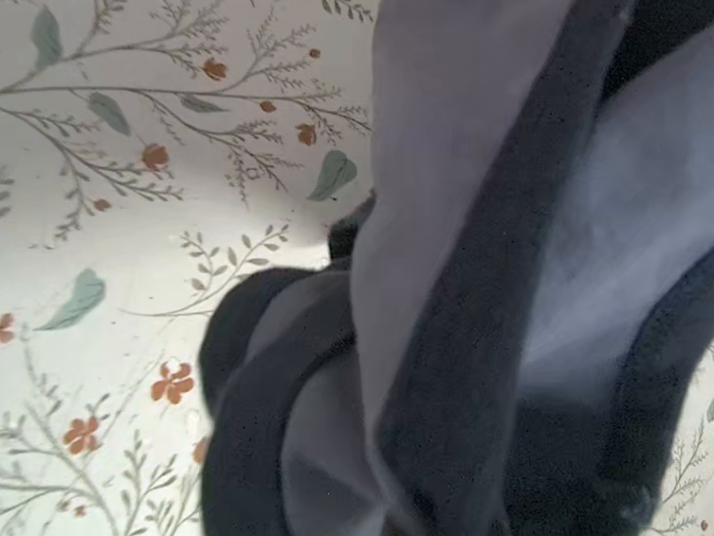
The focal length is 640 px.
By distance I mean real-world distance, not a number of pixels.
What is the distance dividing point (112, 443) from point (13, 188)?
10.4 centimetres

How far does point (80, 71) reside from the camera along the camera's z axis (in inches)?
11.69

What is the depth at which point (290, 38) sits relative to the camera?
348 millimetres

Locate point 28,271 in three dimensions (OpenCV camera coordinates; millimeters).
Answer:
(-127, -2, 280)

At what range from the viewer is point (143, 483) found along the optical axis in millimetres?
288

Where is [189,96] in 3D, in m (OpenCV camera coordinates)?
(-0.080, -0.080, 0.318)

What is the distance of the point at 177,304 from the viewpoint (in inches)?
11.91

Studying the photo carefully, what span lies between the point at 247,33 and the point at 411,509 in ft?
0.98

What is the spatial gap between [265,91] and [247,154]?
0.04 m

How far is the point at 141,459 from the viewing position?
11.37 inches

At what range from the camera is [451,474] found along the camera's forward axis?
0.08 m

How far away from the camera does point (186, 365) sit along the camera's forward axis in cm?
30.0

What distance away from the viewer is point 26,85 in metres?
0.29

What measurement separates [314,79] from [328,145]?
0.04 m

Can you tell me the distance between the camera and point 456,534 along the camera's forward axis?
0.259 feet

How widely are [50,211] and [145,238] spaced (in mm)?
38

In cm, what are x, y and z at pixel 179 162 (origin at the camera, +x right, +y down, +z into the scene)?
(-8.1, -4.9, 31.2)

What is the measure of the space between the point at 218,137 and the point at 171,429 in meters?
0.12
